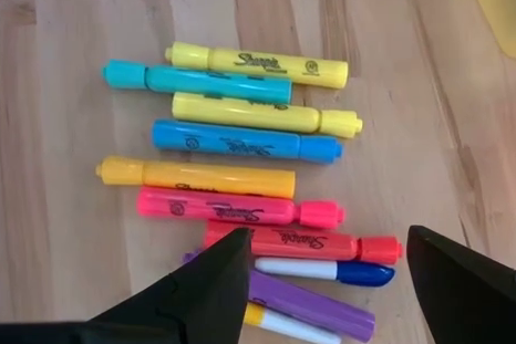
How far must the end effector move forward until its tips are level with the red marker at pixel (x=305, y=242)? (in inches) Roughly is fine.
Approximately 4 in.
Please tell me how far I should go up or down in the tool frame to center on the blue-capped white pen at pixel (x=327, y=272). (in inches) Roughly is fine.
Down: 3 in.
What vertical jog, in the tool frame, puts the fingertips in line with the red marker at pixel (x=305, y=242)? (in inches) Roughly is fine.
Down: 2 in.
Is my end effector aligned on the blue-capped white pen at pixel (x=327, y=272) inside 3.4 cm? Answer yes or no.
No
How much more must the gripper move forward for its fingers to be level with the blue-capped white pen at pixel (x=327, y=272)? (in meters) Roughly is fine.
About 0.09 m.
